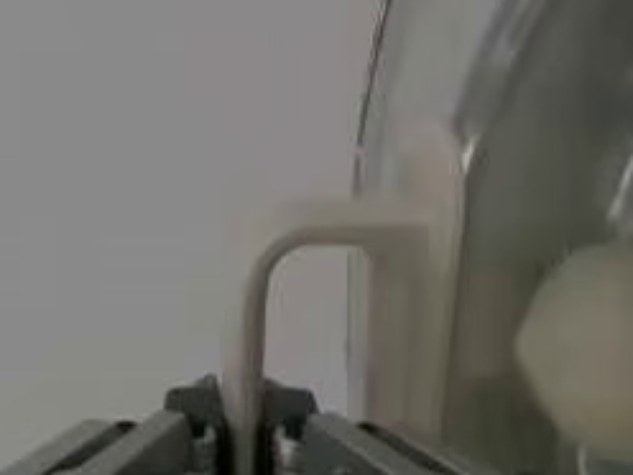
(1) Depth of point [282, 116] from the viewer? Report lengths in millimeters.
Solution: 455
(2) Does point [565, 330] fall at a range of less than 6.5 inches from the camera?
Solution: nope
